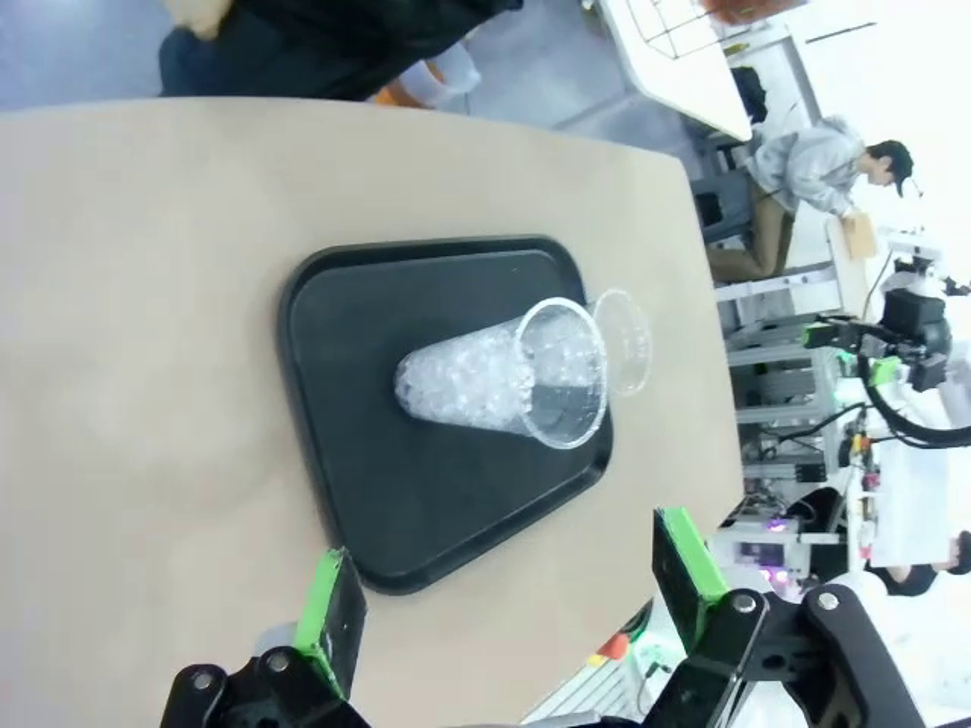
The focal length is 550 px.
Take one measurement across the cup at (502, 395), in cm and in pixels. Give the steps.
True size ≈ 13.3 cm
Endpoints: (436, 422), (605, 355)
Size in the image = √((605 − 436)² + (422 − 355)²) = 182 px
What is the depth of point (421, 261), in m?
0.455
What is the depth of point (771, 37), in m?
2.634
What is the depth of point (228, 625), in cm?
31.2
